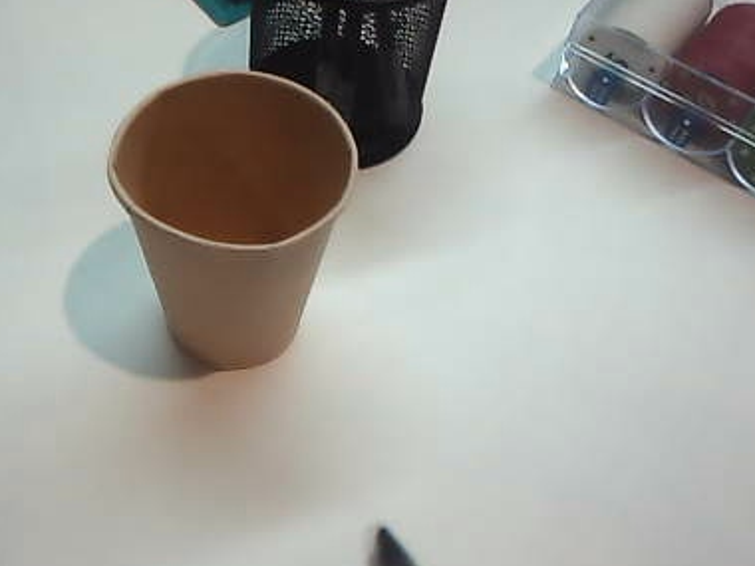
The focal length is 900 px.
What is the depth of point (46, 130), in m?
0.405
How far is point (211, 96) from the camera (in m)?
0.303
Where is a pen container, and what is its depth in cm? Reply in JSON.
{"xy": [350, 4], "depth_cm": 32.0}
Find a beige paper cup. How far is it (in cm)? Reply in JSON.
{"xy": [231, 163], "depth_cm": 32.6}
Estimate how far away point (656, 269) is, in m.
0.370
